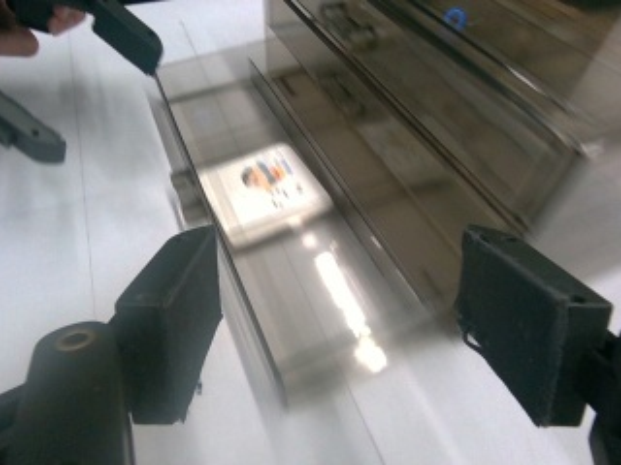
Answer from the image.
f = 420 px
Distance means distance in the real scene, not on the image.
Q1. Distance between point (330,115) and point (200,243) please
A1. 8.3 inches

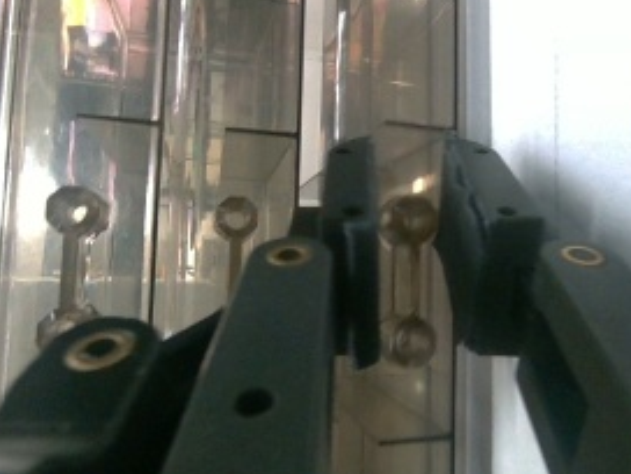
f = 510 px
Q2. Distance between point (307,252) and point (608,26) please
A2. 2.3 inches

